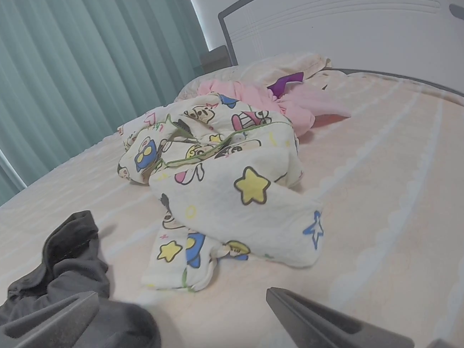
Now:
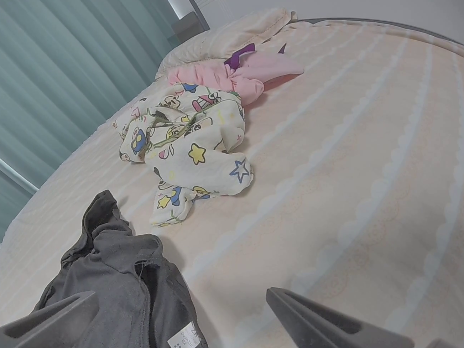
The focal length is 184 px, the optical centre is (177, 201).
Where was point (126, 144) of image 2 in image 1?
[129, 157]
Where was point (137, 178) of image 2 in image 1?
[134, 204]
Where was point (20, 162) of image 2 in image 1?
[16, 155]
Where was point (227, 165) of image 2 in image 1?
[302, 216]
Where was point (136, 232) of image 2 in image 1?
[116, 290]
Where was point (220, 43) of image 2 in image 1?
[253, 74]
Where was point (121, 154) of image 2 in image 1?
[120, 168]
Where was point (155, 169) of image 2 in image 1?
[164, 197]
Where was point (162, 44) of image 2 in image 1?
[186, 71]
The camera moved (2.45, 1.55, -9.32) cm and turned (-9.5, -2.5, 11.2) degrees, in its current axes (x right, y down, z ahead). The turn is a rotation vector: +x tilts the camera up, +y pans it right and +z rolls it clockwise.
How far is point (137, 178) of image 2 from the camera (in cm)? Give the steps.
Same point in image 1: (134, 204)
Lens distortion: small
Corrected for the turn = (134, 204) rotated by (9.5, 2.5, -11.2) degrees = (140, 181)
Disparity in x = 140 - 137 = 3 px, too small to triangulate
Depth by eye: about 35.5 cm
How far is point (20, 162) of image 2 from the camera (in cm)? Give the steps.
Same point in image 1: (16, 155)
Lens distortion: too large to triangulate
Depth by eye: about 119.9 cm
